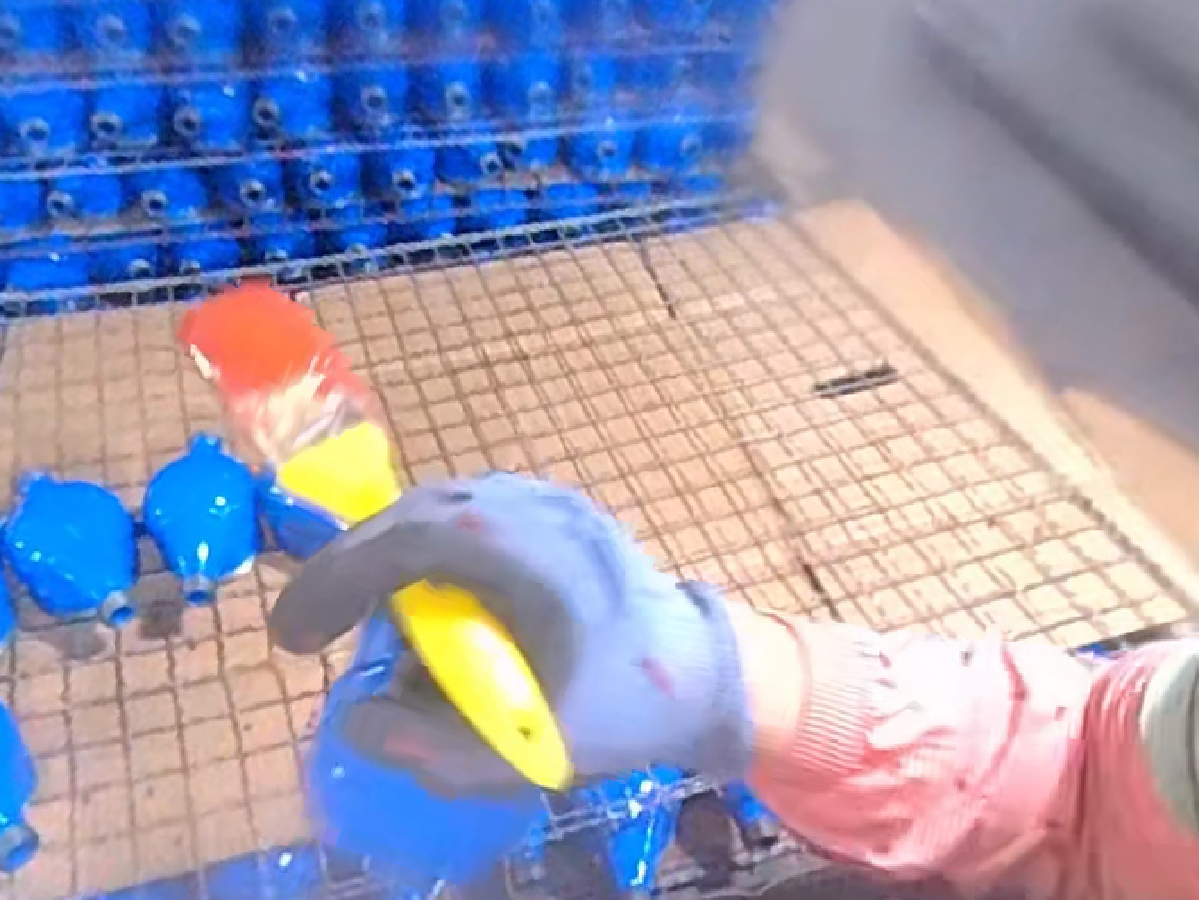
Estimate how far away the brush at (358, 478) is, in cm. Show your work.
Opposite edges: (217, 293), (571, 781)
Physical span across the line of sight ≈ 17.5 cm
Apparent span = √((571 − 217)² + (781 − 293)²) = 603 px
Focal length ≈ 1010 px
Depth = focal length × physical span / apparent span = 1010 × 17.5 / 603 = 29.3 cm
